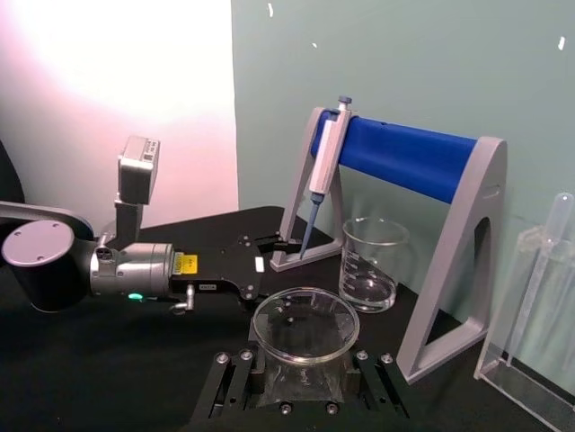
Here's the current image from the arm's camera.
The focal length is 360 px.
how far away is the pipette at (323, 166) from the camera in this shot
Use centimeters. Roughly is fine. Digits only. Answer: 50
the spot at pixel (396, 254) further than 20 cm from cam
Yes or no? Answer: yes
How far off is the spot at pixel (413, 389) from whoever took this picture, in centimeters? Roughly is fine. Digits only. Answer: 39
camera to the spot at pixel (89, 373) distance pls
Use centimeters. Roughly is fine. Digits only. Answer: 40
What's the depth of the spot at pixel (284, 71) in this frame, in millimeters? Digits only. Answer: 790
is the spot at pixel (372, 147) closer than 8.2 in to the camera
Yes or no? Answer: no
